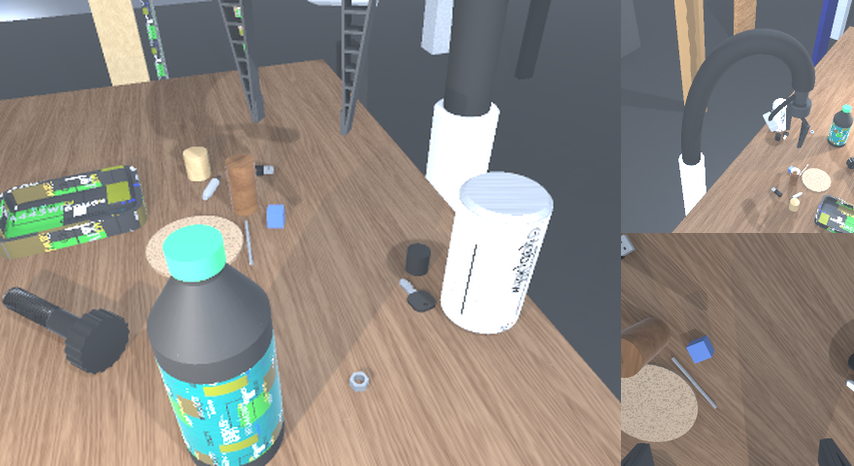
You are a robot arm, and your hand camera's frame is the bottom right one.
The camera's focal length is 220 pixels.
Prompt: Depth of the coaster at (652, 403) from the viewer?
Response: 24.6 cm

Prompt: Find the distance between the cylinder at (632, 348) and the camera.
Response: 16.0 cm

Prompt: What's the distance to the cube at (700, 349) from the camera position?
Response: 20.6 cm

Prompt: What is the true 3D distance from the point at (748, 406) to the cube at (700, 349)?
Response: 8.9 cm

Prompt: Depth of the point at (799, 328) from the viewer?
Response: 21.1 cm

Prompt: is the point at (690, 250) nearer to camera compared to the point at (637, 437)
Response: yes

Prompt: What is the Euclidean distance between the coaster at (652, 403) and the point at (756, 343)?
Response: 13.1 cm

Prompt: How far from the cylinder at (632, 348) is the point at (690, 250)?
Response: 9.5 cm

